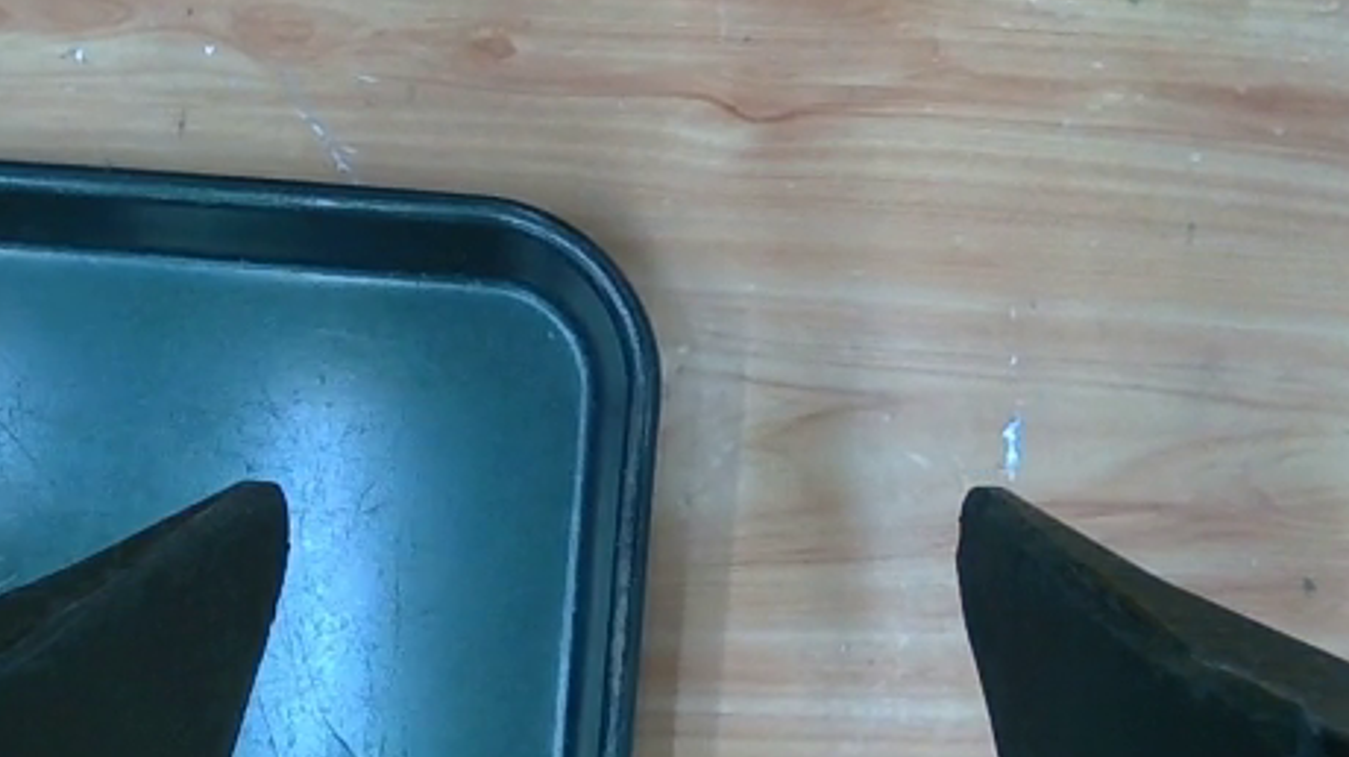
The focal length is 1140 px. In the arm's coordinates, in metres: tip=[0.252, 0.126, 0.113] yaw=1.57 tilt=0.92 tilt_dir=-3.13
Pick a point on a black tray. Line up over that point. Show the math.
Black tray: at (7, 362)
Spot straight below the gripper: (638, 486)
Offset right in the image: about -0.140 m
Offset up in the image: about 0.026 m
Image right, in the arm's axes = (cos(yaw), sin(yaw)) = (cos(1.57), sin(1.57)) = (0.001, 1.000)
Image up, in the arm's axes = (-sin(yaw), cos(yaw)) = (-1.000, 0.001)
Move = offset right * image right + offset up * image up = -0.140 * (0.001, 1.000) + 0.026 * (-1.000, 0.001) = (-0.026, -0.140) m
Goal = tip + move = (0.252, 0.126) + (-0.026, -0.140) = (0.226, -0.014) m
Distance to move = sqrt((-0.026)^2 + (-0.140)^2) = 0.142 m
Lined up before moving (within 0.02 m)? 0.142 >= 0.02, so no
